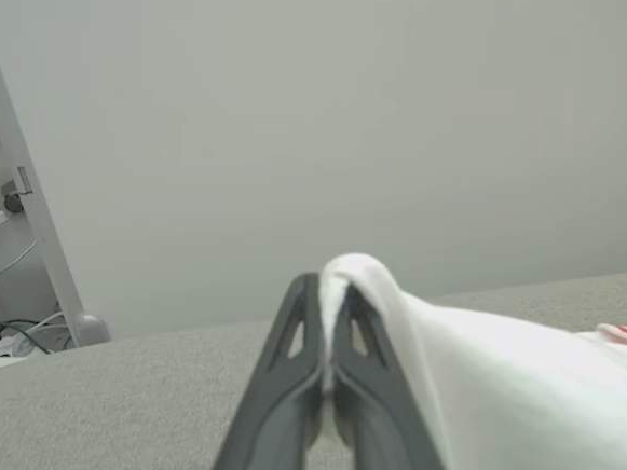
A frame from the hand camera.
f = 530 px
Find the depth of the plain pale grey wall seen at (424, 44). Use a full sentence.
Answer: The distance between the lens and the plain pale grey wall seen at (424, 44) is 22.8 in.
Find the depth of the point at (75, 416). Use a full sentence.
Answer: The distance between the lens and the point at (75, 416) is 14.4 in.
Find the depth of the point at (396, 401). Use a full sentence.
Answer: The distance between the lens and the point at (396, 401) is 2.9 in.
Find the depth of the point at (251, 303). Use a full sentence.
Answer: The distance between the lens and the point at (251, 303) is 28.4 in.
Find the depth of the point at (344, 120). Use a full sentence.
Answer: The distance between the lens and the point at (344, 120) is 24.1 in.
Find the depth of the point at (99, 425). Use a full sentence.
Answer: The distance between the lens and the point at (99, 425) is 13.9 in.
